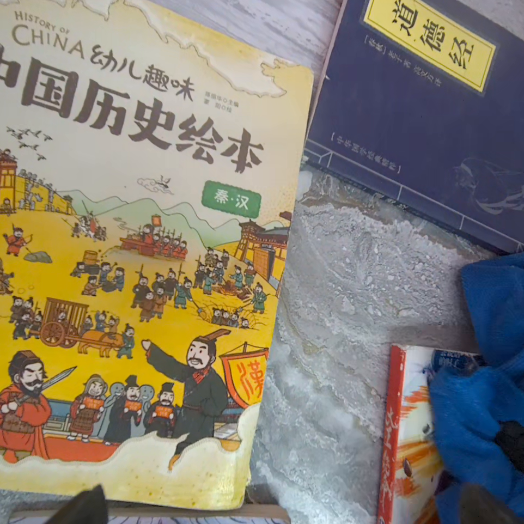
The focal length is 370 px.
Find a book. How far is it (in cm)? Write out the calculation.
Position in the image: (448, 114)
Edges: (401, 205), (489, 20)
Span in the image = sqrt((489 - 401)^2 + (205 - 20)^2) = 205 px
Real span: about 13.4 cm
Distance from the camera = focal length * real span / span in the image = 370 * 13.4 / 205 = 24.2 cm
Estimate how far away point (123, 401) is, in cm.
17.5
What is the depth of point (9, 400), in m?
0.163
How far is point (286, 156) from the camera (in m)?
0.208
